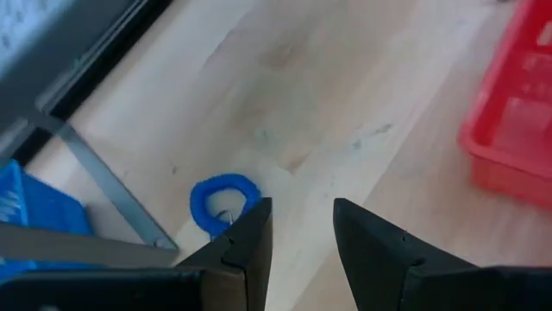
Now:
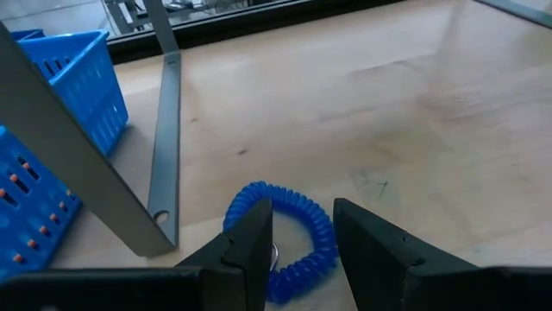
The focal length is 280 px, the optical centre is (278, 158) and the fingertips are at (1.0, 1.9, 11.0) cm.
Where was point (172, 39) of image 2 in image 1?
[53, 119]
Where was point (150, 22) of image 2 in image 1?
[24, 119]
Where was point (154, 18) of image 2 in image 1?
[26, 114]
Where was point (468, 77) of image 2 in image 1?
[280, 19]
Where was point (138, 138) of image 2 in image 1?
[100, 210]
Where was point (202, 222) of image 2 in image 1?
[183, 226]
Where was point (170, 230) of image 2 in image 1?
[169, 245]
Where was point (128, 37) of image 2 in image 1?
[17, 145]
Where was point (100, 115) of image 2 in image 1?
[65, 216]
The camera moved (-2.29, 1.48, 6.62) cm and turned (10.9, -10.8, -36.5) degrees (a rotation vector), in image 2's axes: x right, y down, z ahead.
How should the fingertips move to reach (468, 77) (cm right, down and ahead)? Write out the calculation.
Match in image 1: (280, 19)
Lens distortion: small
With the camera's turn undone = (280, 19) rotated by (-10.9, 10.8, 36.5) degrees = (393, 116)
Shift in x = 393 - 468 = -75 px
Pixels from centre = 393 - 278 = 115 px
Depth = (focal length * move right - pixels from centre * move ahead) / shift = (280 * (-2.29) - 115 * 6.62) / (-75) = (-641.2 - 761.3) / (-75) = -1402.5 / (-75) = 18.7 cm
Right of the camera: about 12.9 cm
Down from the camera: about -5.5 cm
Offset = (right, down, depth) - fingertips = (12.9, -5.5, 18.7) - (1.0, 1.9, 11.0) = (11.9, -7.4, 7.7) cm
Is that point where the fingertips would close? no
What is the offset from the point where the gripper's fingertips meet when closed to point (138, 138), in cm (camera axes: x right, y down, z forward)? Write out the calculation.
Match in image 1: (100, 210)
Lens distortion: small
With the camera's turn undone = (100, 210) rotated by (-10.9, 10.8, 36.5) degrees = (150, 162)
Shift in y = 162 - 138 = 24 px
Pixels from centre = 162 - 158 = 4 px
Depth = (focal length * move down - pixels from centre * move ahead) / shift = (280 * 1.48 - 4 * 6.62) / 24 = (414.4 - 26.48) / 24 = 387.92 / 24 = 16.2 cm
Right of the camera = (x - centre x) * depth / focal length = (138 - 278) * 16.2 / 280 = -8.1 cm
Down from the camera = (y - centre y) * depth / focal length = (138 - 158) * 16.2 / 280 = -1.2 cm
Offset = (right, down, depth) - fingertips = (-8.1, -1.2, 16.2) - (1.0, 1.9, 11.0) = (-9.1, -3.1, 5.2) cm
Is that point where the fingertips would close? no
